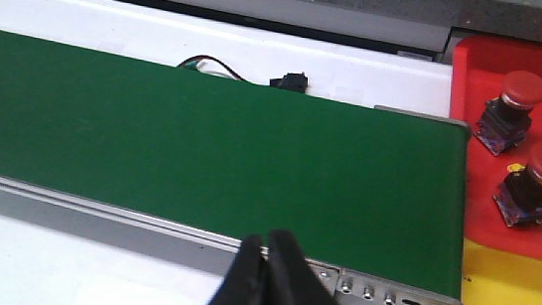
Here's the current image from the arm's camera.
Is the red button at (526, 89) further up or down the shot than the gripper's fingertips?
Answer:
The red button at (526, 89) is further up in the shot.
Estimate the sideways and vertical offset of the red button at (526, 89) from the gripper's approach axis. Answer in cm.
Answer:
It's 21.6 cm right and 3.5 cm down.
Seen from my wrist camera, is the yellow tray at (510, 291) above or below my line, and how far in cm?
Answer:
17.2 cm down in the tool frame.
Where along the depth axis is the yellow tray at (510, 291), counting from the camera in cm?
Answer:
It's roughly 37.9 cm from the lens.
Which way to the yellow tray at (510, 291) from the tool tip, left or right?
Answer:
Right.
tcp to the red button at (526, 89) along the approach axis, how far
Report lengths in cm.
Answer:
30.4 cm from the fingertips.
